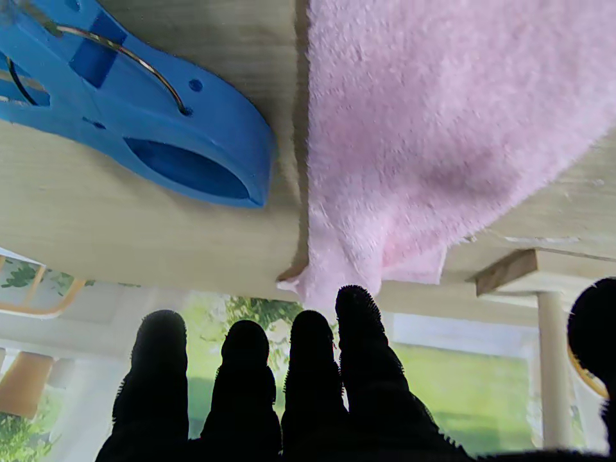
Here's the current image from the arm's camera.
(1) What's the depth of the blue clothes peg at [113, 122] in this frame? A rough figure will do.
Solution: Approx. 5 inches.
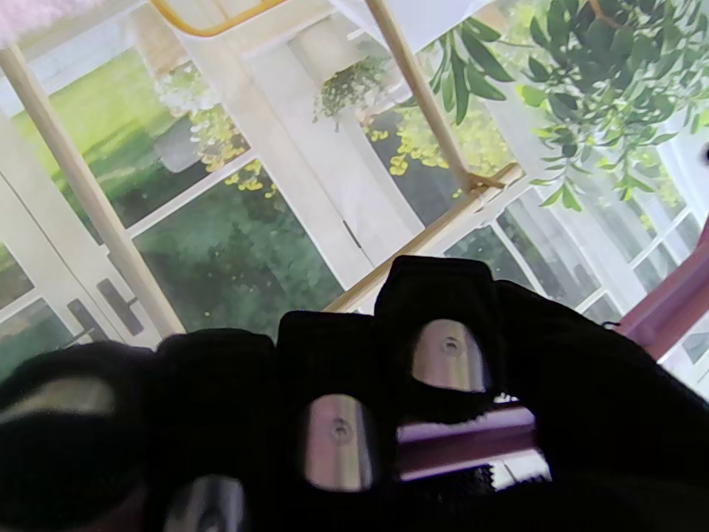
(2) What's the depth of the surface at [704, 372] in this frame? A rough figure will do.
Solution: Approx. 24 inches.
